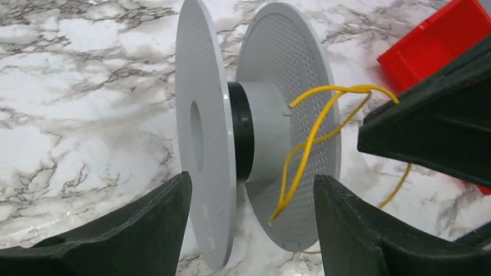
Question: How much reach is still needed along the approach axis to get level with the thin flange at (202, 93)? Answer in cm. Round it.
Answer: Approx. 7 cm.

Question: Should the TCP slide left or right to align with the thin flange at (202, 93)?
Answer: Left, as far as I can tell.

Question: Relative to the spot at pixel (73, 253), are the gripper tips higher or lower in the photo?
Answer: In the photo, the gripper tips appear higher than the spot at pixel (73, 253).

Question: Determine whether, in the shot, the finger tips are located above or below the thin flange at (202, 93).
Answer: The finger tips appear below the thin flange at (202, 93) in the shot.

